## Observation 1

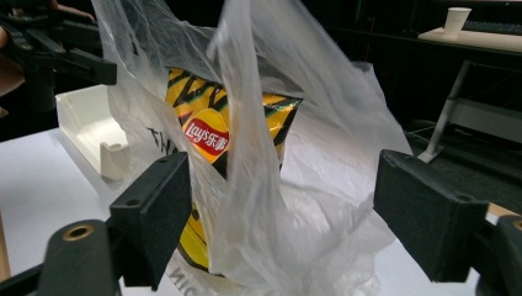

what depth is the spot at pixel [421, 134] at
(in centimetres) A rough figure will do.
181 centimeters
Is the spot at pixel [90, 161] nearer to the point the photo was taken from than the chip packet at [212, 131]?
no
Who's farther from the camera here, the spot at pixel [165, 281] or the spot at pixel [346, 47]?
the spot at pixel [346, 47]
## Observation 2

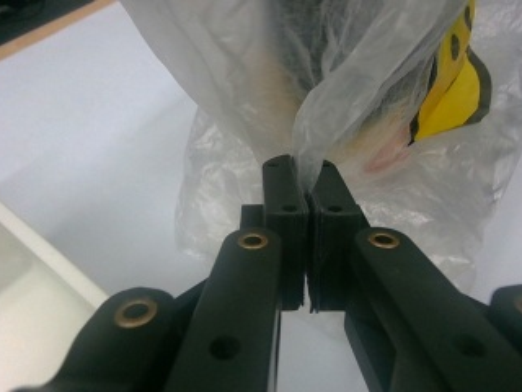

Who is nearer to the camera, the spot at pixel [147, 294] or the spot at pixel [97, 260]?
the spot at pixel [147, 294]
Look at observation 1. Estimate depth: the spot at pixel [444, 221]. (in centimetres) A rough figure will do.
7 centimeters
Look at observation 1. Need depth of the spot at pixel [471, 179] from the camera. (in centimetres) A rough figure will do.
145 centimeters
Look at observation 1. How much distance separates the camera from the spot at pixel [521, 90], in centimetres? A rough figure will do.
142 centimeters
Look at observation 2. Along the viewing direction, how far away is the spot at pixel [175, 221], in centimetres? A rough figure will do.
20 centimeters
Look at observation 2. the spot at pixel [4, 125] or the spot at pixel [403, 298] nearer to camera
the spot at pixel [403, 298]
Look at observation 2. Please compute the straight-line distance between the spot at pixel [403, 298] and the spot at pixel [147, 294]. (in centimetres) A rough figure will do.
4 centimeters
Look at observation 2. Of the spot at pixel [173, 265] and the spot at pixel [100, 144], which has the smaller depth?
the spot at pixel [173, 265]
